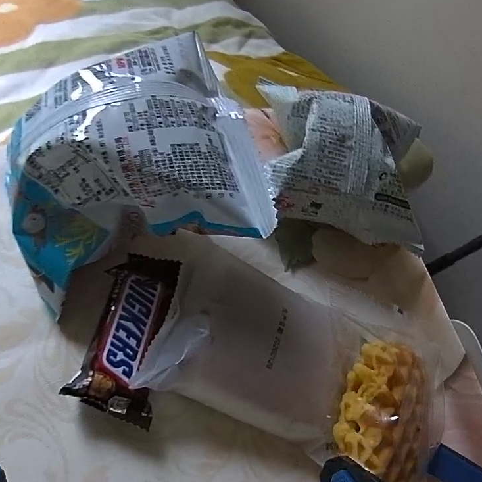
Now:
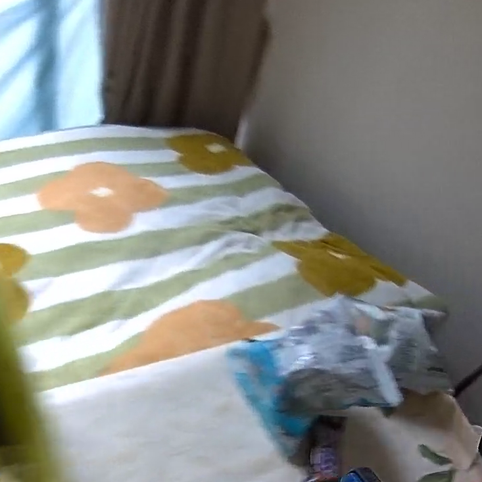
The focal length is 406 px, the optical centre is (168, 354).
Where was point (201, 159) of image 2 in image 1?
out of view
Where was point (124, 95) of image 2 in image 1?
out of view
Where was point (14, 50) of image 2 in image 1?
out of view
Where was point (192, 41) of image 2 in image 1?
out of view
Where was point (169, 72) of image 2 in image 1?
out of view
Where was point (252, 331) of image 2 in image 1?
hidden
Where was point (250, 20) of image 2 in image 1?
out of view
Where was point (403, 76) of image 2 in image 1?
out of view
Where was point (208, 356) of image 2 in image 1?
out of view
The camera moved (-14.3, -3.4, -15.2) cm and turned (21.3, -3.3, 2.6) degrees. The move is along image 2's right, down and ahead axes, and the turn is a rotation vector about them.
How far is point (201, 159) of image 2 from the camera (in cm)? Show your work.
Match in image 1: out of view, so can't triangulate
Depth: about 103.1 cm
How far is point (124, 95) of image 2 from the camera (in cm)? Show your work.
Match in image 1: out of view, so can't triangulate
Depth: about 111.3 cm
